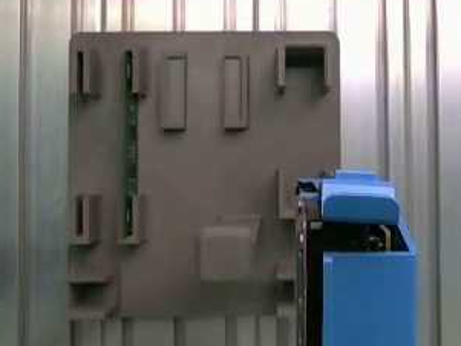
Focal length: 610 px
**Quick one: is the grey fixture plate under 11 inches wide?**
yes

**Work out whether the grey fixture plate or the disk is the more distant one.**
the grey fixture plate

